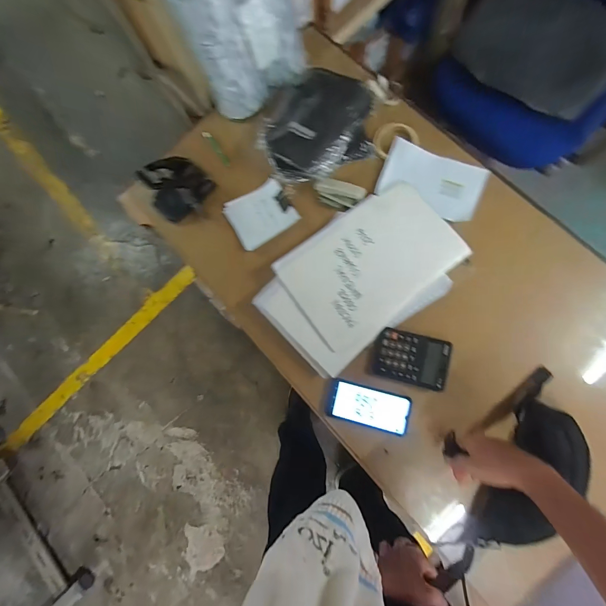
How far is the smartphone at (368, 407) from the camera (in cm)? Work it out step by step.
Edge pixels: (327, 396), (409, 418)
Actual size across the line of sight ≈ 17.5 cm
Apparent size = sqrt((409 - 327)^2 + (418 - 396)^2) = 85 px
Focal length ≈ 320 px
Depth = focal length * actual size / apparent size = 320 * 17.5 / 85 = 65.9 cm
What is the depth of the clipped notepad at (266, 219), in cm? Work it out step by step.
Edge pixels: (229, 223), (283, 189)
Actual size across the line of sight ≈ 15.1 cm
Apparent size = sqrt((283 - 229)^2 + (223 - 189)^2) = 64 px
Depth = focal length * actual size / apparent size = 320 * 15.1 / 64 = 75.5 cm
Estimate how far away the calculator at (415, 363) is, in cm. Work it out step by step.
Edge pixels: (371, 349), (449, 367)
Actual size across the line of sight ≈ 16.4 cm
Apparent size = sqrt((449 - 371)^2 + (367 - 349)^2) = 80 px
Depth = focal length * actual size / apparent size = 320 * 16.4 / 80 = 65.6 cm
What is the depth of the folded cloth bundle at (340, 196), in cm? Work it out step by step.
Edge pixels: (313, 183), (365, 196)
Actual size across the line of sight ≈ 12.1 cm
Apparent size = sqrt((365 - 313)^2 + (196 - 183)^2) = 54 px
Depth = focal length * actual size / apparent size = 320 * 12.1 / 54 = 71.7 cm
